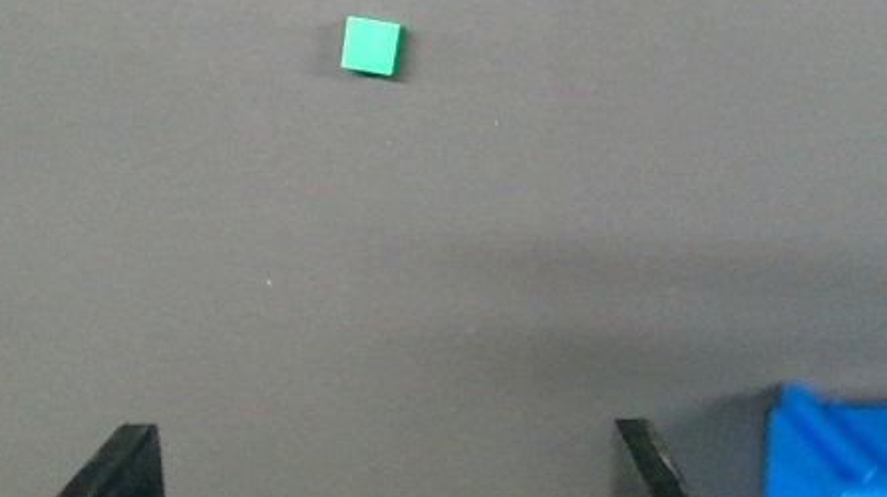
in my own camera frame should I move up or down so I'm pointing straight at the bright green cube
Camera frame says up.
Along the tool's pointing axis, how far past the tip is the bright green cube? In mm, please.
Around 377mm forward.
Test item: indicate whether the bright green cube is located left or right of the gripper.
Left, no doubt.
